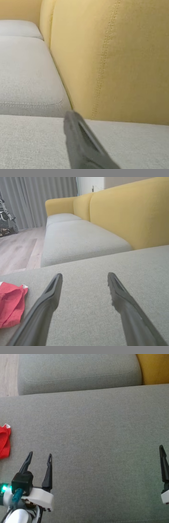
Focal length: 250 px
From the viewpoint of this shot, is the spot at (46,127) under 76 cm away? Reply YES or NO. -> YES
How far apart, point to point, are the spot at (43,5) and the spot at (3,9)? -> 74.3 cm
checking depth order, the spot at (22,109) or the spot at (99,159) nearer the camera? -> the spot at (99,159)
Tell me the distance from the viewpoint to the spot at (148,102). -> 63.4 cm
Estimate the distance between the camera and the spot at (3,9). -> 274.2 cm
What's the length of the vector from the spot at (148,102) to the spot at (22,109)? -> 30.2 cm
